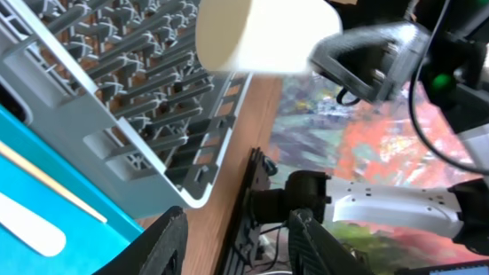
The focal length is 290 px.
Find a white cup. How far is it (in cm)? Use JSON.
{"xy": [264, 20], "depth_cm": 16.6}
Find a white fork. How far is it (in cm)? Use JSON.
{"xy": [23, 223], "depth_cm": 24.1}
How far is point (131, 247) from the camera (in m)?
0.07
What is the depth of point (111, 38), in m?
0.37
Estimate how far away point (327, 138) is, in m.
1.13
